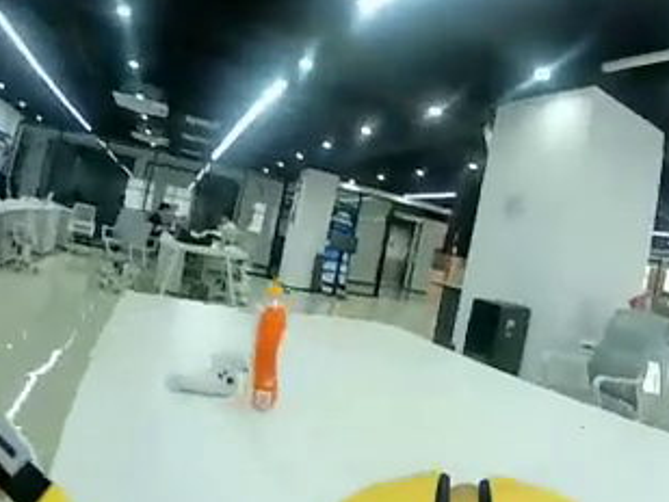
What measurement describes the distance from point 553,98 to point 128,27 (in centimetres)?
404.0

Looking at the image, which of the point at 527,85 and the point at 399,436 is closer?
the point at 399,436

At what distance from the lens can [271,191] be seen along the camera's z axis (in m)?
6.617

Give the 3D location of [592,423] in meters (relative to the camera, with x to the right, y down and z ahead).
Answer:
(0.571, 0.407, 0.874)

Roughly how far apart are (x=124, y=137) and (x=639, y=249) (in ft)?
24.051

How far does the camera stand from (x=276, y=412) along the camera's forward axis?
2.604 ft

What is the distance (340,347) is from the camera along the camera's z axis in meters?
1.429

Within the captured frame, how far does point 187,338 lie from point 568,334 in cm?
249.0

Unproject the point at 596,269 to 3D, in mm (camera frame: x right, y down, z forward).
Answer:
(1810, 130, 2804)

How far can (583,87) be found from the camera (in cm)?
293.8

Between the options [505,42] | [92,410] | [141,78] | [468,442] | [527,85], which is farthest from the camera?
[141,78]

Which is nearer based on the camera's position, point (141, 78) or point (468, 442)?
point (468, 442)

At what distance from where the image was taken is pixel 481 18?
268.9 centimetres

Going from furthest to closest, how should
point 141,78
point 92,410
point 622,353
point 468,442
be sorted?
point 141,78
point 622,353
point 468,442
point 92,410

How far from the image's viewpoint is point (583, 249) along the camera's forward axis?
9.033ft

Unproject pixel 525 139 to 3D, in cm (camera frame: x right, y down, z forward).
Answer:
(144.4, -88.4, 324.3)

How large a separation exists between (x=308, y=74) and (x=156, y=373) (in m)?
3.925

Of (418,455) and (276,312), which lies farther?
(276,312)

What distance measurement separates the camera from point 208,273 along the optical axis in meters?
5.976

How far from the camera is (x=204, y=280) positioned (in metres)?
5.942

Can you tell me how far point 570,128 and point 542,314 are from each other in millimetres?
1358

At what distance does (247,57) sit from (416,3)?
1.997m

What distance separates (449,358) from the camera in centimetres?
147.0
